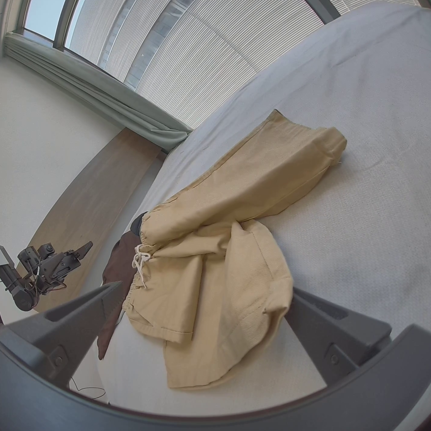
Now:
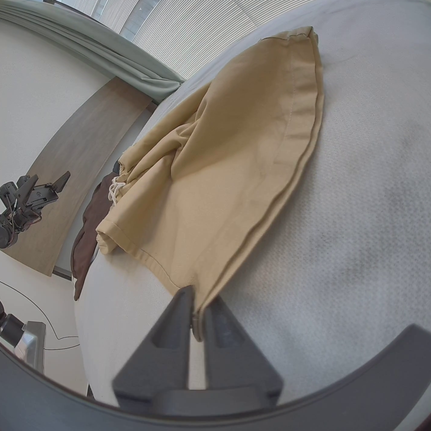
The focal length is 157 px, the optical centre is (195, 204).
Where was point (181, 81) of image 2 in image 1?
[189, 131]
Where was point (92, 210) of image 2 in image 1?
[114, 271]
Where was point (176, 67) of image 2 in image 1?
[182, 117]
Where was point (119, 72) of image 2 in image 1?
[129, 124]
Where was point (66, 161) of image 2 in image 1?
[81, 212]
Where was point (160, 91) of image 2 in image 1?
[169, 142]
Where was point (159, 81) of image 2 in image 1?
[167, 132]
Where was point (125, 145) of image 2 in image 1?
[138, 195]
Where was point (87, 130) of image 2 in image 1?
[101, 182]
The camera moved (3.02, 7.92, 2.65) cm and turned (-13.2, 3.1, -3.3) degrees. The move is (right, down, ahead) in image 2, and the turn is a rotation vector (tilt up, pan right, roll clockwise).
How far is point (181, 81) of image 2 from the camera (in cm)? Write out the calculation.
Same point in image 1: (189, 131)
Lens distortion: too large to triangulate
Estimated depth ≈ 101.8 cm
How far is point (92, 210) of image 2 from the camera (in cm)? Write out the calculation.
Same point in image 1: (114, 271)
Lens distortion: too large to triangulate
Estimated depth ≈ 46.0 cm
